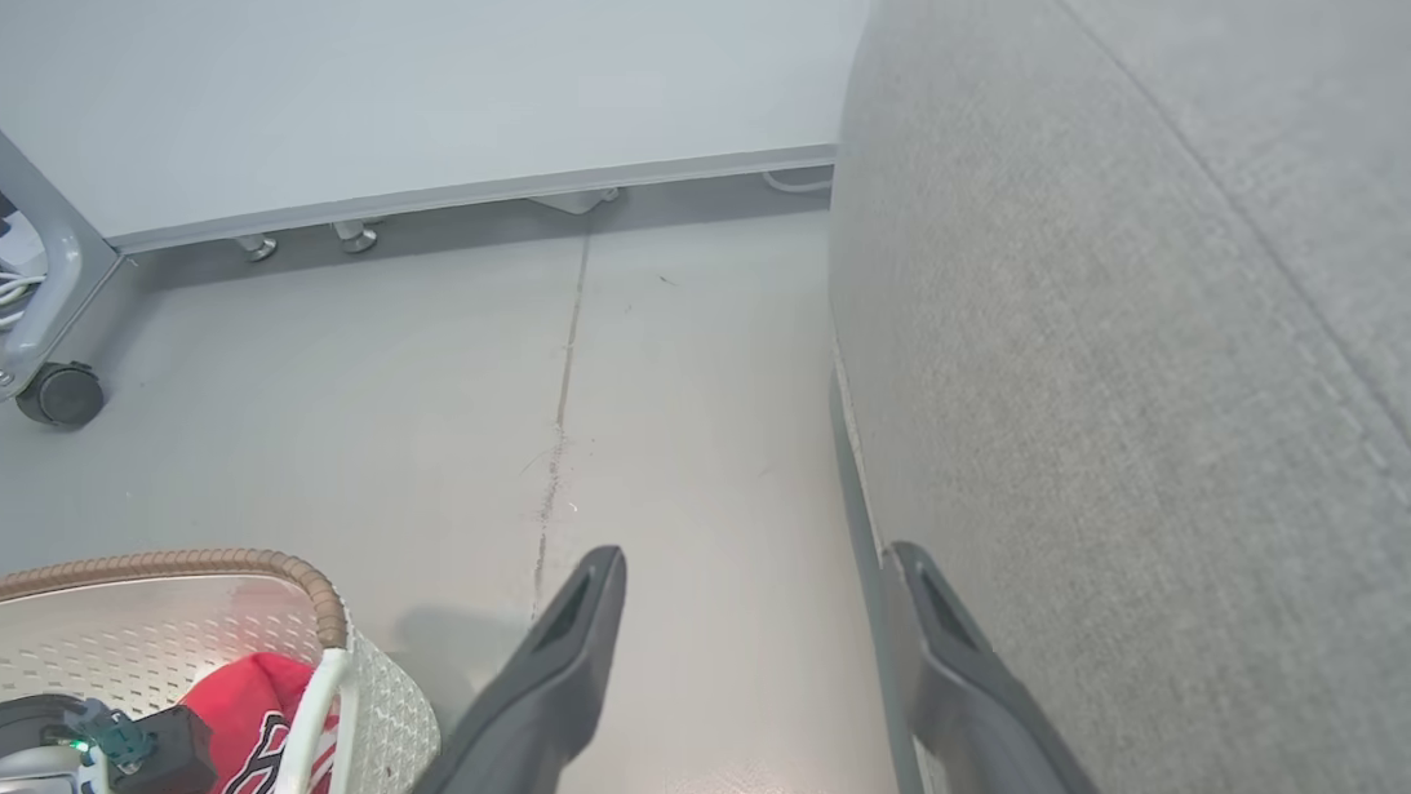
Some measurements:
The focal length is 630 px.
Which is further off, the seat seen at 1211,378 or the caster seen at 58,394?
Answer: The caster
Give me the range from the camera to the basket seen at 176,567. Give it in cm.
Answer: 29.5 cm
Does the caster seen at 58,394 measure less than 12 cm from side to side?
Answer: Yes
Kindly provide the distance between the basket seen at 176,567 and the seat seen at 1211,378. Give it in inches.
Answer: 15.9 in
